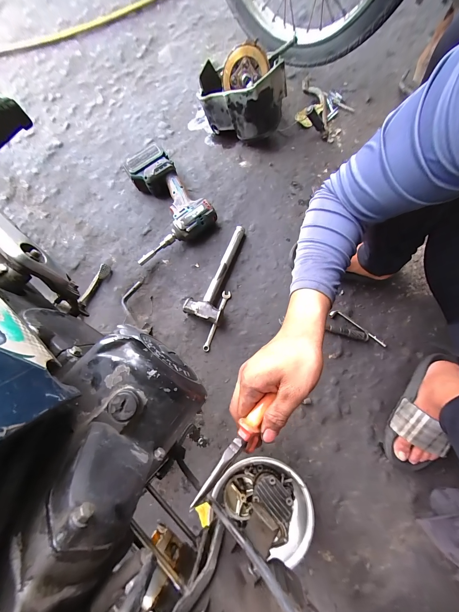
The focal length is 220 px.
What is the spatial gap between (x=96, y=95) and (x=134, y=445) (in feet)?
3.249

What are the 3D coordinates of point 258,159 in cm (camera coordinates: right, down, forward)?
(8.2, -42.0, 64.5)

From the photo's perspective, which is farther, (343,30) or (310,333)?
(343,30)

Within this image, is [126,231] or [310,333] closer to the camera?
[310,333]

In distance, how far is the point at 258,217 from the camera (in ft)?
2.036

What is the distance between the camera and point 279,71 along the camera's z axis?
0.532 m

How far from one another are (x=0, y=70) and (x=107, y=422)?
1191 millimetres

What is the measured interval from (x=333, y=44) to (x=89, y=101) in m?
0.721

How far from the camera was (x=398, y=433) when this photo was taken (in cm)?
49.9

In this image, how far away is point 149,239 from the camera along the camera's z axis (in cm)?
62.1

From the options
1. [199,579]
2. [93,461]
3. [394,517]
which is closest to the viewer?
[93,461]

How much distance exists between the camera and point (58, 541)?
0.115 m

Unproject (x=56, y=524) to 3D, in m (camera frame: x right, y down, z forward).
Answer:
(-0.093, 0.117, 0.121)

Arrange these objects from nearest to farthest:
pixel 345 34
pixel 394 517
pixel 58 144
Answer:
1. pixel 394 517
2. pixel 345 34
3. pixel 58 144

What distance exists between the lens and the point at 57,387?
5.99 inches

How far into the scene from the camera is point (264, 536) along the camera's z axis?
235 millimetres

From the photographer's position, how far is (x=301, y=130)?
677mm

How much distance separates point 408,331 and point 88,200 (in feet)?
3.074

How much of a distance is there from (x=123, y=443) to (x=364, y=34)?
0.932 meters

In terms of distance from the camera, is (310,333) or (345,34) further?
(345,34)

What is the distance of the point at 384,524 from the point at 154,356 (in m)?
0.662

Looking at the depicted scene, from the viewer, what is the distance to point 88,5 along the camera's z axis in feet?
2.855

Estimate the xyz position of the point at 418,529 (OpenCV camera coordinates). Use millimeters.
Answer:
(411, 488, 489)
